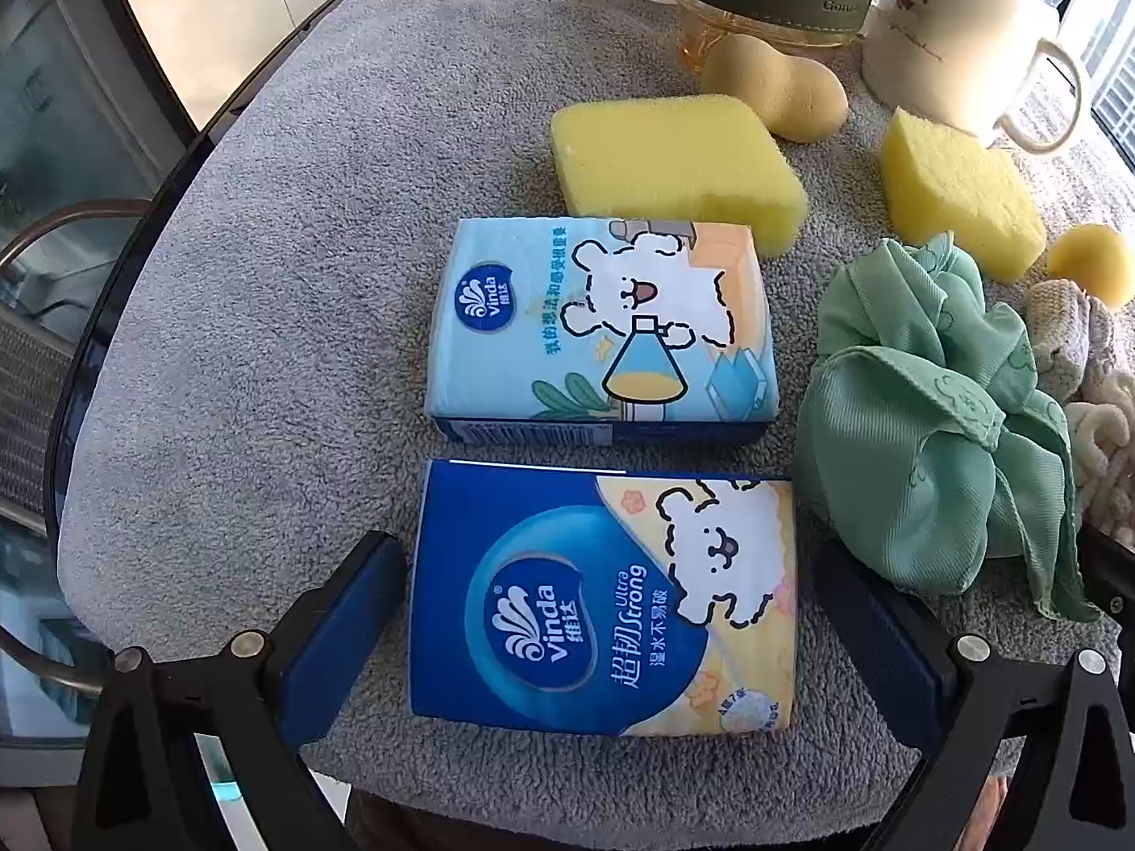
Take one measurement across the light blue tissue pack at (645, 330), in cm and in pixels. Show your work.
Actual size ≈ 7.3 cm
Opposite edges: (432, 327), (771, 333)
Size in the image = √((771 - 432)² + (333 - 327)²) = 339 px
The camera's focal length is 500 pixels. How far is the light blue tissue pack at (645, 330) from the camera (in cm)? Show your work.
Distance from the camera = focal length × actual size / size in the image = 500 × 7.3 / 339 = 10.8 cm
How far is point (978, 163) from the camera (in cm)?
13.4
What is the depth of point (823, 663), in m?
0.097
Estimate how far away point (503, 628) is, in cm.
7.9
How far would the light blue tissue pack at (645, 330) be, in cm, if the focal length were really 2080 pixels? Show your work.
Distance from the camera = focal length × actual size / size in the image = 2080 × 7.3 / 339 = 44.8 cm
